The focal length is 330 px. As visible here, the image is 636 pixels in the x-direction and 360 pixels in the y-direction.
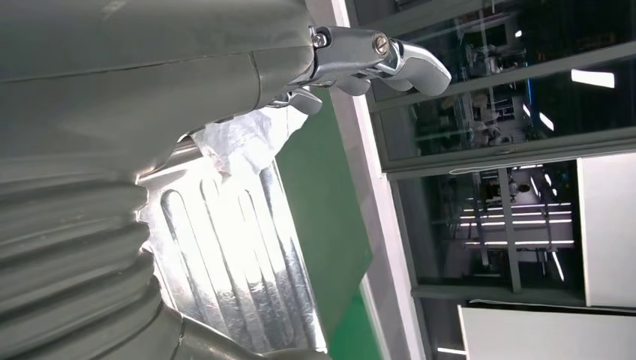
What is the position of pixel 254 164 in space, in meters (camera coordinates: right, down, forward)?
(-0.047, -0.013, 0.248)

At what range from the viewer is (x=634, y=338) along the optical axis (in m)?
2.56

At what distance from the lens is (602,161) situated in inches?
95.91

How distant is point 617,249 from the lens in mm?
2501

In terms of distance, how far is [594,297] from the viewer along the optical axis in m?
2.64

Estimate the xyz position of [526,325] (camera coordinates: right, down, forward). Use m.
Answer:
(1.892, 1.297, 2.894)

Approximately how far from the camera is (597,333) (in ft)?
8.71

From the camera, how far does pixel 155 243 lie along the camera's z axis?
0.25 m

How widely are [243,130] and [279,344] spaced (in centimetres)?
25.7

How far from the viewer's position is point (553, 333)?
2.80 metres

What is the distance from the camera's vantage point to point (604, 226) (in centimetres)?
250.4

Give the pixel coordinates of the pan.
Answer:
(224,256)
